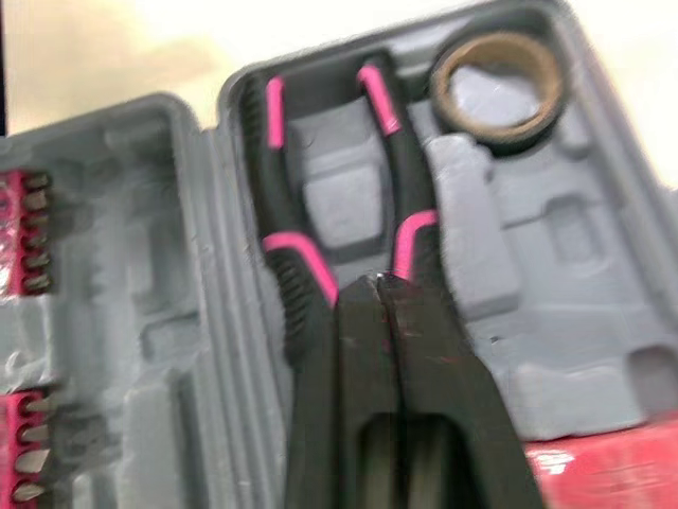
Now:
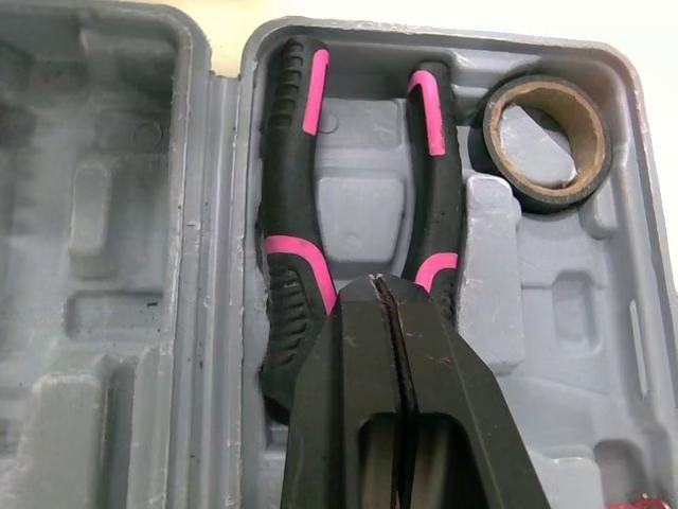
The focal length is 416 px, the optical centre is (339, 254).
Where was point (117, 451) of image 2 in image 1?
[190, 438]
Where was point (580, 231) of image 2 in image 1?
[557, 158]
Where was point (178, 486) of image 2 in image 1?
[237, 455]
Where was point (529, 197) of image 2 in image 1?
[494, 142]
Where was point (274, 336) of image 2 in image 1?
[286, 316]
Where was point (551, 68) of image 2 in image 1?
[483, 24]
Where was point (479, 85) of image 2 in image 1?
[420, 62]
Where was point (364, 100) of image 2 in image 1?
[330, 109]
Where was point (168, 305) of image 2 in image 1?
[202, 314]
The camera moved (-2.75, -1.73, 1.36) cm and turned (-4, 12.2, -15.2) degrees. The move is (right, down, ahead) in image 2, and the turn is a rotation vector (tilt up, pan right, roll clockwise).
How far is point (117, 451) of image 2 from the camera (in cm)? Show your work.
Match in image 1: (190, 438)
Lens distortion: small
With the camera's turn undone = (190, 438) rotated by (4, -12.2, 15.2) degrees = (41, 363)
Shift in y = 363 - 451 = -88 px
Pixels from centre = 363 - 254 = 109 px
Depth = (focal length * move down - pixels from centre * move ahead) / shift = (416 * (-1.73) - 109 * 1.36) / (-88) = (-719.68 - 148.24) / (-88) = -867.92 / (-88) = 9.9 cm
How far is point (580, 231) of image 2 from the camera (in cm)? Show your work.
Match in image 1: (557, 158)
Lens distortion: small
With the camera's turn undone = (557, 158) rotated by (4, -12.2, 15.2) degrees = (476, 182)
Shift in x = 476 - 580 = -104 px
Pixels from centre = 476 - 339 = 137 px
Depth = (focal length * move right - pixels from centre * move ahead) / shift = (416 * (-2.75) - 137 * 1.36) / (-104) = (-1144 - 186.32) / (-104) = -1330.32 / (-104) = 12.8 cm
